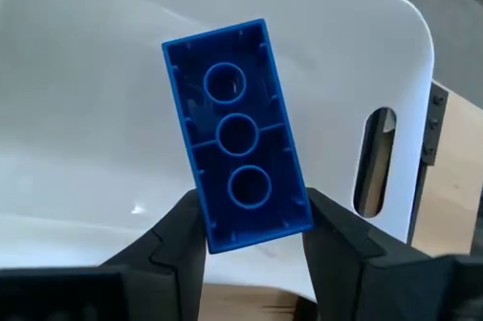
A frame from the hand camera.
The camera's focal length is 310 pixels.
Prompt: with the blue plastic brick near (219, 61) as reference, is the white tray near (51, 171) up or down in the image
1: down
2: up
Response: 1

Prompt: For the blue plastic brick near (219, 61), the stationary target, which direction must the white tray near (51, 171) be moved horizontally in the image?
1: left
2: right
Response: 2

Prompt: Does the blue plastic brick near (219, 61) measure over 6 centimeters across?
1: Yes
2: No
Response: 2

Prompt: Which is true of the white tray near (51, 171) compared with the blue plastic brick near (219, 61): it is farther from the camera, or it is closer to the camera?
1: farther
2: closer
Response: 1

